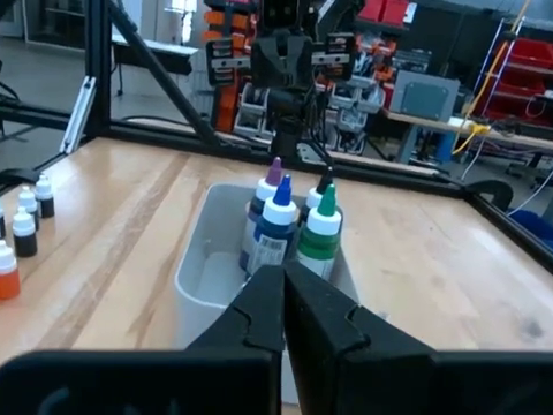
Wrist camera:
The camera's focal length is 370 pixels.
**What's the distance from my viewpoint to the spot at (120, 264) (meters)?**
0.357 m

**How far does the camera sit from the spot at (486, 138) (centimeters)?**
225.4 cm

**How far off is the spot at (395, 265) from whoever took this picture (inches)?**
18.4 in

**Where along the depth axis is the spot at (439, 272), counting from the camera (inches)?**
18.8 in

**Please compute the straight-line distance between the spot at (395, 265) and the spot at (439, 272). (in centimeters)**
5.7 cm

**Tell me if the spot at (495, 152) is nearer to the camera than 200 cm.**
No

